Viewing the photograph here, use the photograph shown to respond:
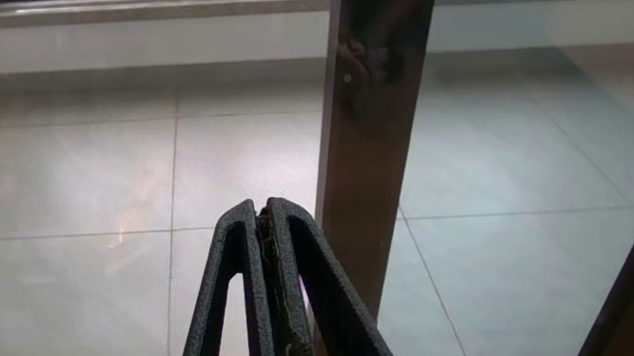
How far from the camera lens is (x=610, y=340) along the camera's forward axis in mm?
755

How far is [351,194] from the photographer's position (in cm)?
63.6

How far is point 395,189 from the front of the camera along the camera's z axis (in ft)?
2.083

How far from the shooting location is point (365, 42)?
1.761 ft

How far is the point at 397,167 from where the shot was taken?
2.025ft

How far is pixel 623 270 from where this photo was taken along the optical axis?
0.708m

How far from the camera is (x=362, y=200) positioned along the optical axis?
640 millimetres

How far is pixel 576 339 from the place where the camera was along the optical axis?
0.805 meters
